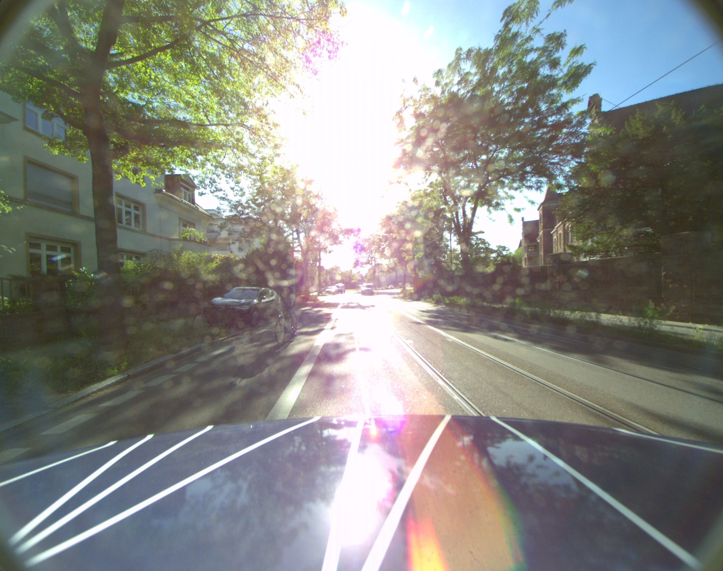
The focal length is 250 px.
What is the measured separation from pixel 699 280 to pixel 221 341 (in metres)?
14.6

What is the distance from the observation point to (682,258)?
25.7 ft

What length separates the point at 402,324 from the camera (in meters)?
10.8

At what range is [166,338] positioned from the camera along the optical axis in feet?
23.0

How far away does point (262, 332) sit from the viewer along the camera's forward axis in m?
9.89

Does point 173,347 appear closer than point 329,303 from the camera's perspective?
Yes

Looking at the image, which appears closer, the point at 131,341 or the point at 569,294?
the point at 131,341

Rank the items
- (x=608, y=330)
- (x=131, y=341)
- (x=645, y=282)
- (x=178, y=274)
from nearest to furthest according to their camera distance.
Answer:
(x=131, y=341) → (x=608, y=330) → (x=645, y=282) → (x=178, y=274)

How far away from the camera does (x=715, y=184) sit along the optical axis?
10514 millimetres

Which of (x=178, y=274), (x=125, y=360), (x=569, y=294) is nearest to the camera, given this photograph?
(x=125, y=360)

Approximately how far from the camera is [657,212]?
13505mm

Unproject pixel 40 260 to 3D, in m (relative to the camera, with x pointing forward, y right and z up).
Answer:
(10.98, -13.94, 1.20)

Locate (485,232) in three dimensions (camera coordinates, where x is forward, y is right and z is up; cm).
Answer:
(4250, 2054, 930)

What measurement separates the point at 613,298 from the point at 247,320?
1442 centimetres

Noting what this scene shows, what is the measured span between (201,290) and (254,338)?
7352mm

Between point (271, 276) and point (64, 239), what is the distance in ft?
54.0

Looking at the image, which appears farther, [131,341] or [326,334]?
[326,334]

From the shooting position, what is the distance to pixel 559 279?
12.5 metres

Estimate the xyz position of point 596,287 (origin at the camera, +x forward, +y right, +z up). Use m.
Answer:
(10.79, 9.94, 0.04)

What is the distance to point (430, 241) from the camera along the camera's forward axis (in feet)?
135

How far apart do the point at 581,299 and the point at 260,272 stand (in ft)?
84.6

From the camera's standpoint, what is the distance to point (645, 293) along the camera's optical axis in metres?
8.97

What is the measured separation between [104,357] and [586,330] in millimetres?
12583
